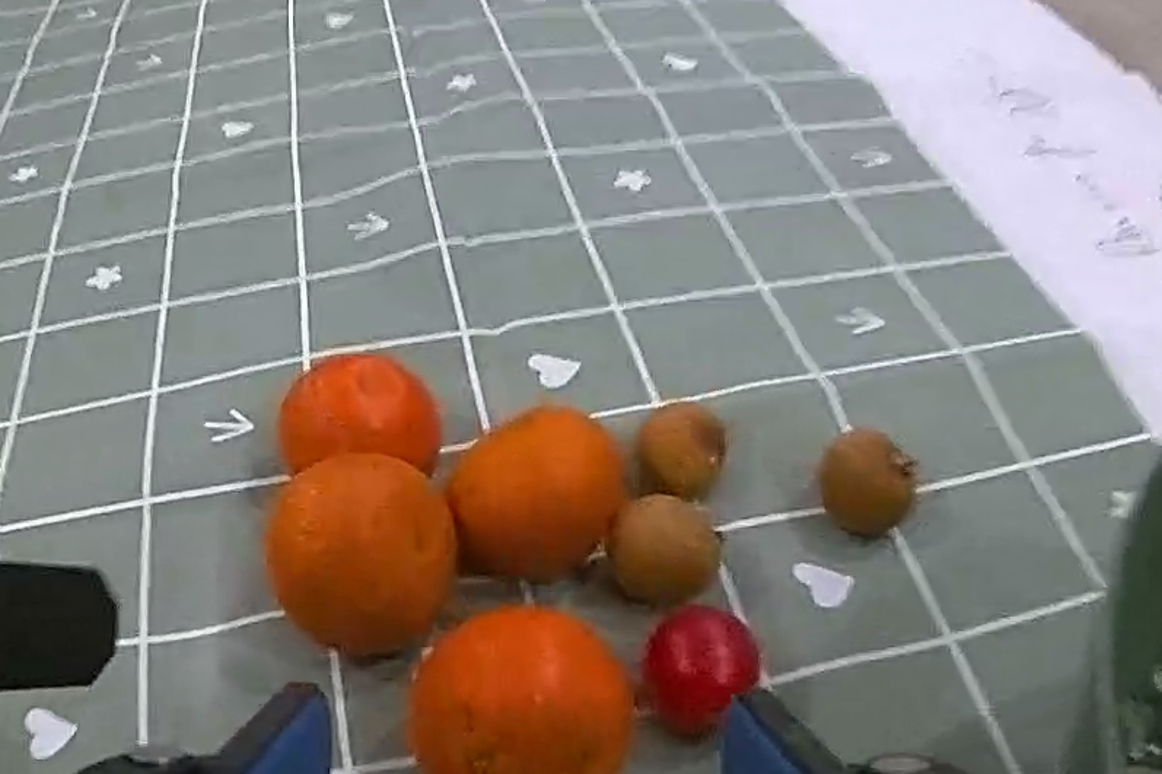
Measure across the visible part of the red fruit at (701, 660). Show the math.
True size ≈ 2.8 cm
Opposite edges: (650, 712), (741, 621)
Apparent size = √((741 − 650)² + (712 − 621)²) = 129 px
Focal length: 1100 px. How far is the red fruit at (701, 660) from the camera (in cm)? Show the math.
Distance = focal length × true size / apparent size = 1100 × 2.8 / 129 = 23.9 cm
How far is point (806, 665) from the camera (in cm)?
24.8
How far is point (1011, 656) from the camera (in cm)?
24.6
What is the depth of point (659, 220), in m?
0.374
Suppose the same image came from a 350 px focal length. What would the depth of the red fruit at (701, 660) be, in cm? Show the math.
Distance = focal length × true size / apparent size = 350 × 2.8 / 129 = 7.6 cm
